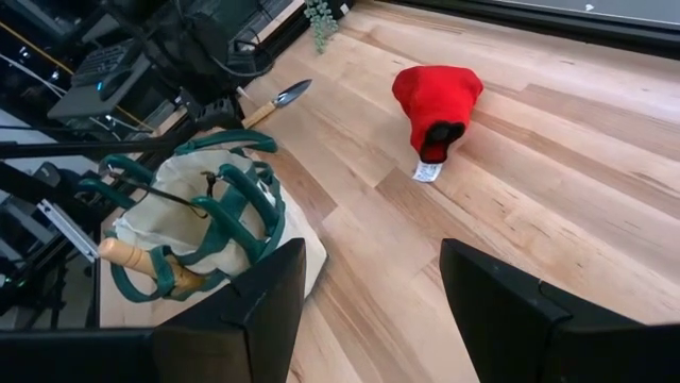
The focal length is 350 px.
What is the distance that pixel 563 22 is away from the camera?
1.245 feet

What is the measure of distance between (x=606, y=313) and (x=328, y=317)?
315mm

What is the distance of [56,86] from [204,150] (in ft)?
11.320

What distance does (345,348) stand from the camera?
326mm

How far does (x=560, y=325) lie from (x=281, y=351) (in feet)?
0.187

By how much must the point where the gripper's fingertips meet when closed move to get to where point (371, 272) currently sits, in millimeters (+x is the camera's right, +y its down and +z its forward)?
(15, 64, 245)

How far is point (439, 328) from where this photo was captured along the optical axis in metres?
0.294

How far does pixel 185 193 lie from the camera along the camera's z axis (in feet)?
1.376

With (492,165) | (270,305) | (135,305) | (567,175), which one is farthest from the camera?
(135,305)

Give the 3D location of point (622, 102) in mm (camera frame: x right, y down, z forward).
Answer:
(254, -83, 315)

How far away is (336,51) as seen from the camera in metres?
0.627

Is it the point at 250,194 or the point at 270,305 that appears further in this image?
the point at 250,194

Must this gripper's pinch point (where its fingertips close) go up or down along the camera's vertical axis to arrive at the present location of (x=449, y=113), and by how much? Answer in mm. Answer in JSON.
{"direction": "up", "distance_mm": 96}

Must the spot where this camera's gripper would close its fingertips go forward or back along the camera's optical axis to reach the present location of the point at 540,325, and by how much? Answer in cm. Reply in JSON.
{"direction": "back", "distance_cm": 4.8}

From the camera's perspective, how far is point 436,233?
0.341 m

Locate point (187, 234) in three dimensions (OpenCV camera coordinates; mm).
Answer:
(-196, 52, 423)

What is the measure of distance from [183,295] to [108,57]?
1228 millimetres

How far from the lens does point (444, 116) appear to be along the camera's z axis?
0.336 metres

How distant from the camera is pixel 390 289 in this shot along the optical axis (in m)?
0.335

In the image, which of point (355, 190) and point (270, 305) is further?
point (355, 190)

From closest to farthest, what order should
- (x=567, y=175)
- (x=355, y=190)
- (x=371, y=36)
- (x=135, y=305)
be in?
(x=567, y=175), (x=355, y=190), (x=135, y=305), (x=371, y=36)

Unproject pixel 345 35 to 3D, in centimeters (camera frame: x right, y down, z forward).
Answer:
(-0.1, -29.3, 64.2)

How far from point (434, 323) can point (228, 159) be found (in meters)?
0.242

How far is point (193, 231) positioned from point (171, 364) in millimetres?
431

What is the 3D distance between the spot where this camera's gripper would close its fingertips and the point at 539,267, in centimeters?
22.9

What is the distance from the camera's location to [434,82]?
0.367 m

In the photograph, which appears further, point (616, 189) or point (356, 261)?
point (356, 261)
